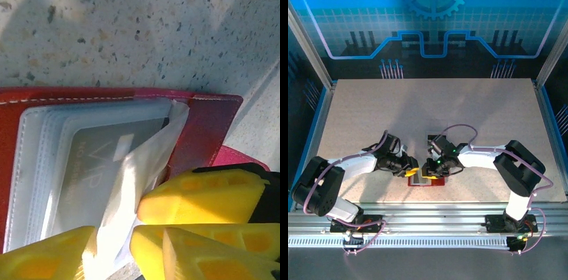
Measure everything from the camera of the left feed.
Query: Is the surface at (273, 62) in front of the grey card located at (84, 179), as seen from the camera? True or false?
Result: false
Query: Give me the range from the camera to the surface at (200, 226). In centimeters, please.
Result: 11.5cm
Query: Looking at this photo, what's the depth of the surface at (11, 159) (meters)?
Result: 0.077m
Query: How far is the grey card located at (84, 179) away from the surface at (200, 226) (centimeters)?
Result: 5.4cm
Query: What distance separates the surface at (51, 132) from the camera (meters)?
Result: 0.080m
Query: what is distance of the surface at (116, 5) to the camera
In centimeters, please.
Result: 8.6cm
